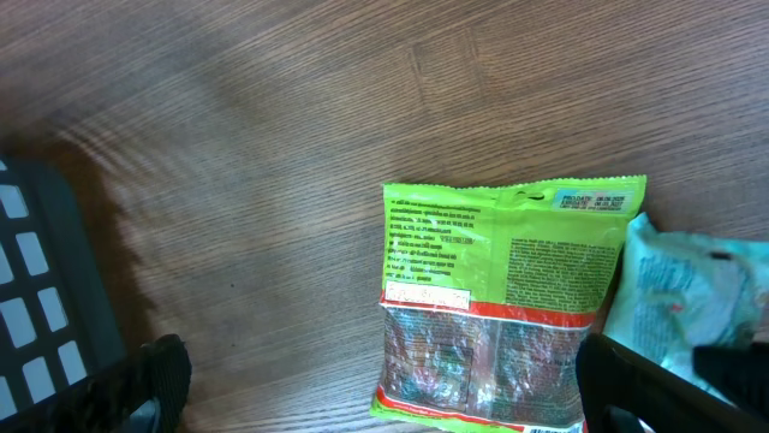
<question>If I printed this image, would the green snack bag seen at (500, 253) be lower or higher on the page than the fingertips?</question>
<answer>higher</answer>
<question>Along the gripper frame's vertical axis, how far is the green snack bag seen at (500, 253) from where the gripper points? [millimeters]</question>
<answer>43 mm down</answer>
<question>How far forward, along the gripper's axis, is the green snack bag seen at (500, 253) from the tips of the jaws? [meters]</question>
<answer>0.119 m</answer>
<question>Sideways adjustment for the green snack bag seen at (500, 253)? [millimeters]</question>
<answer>65 mm right</answer>
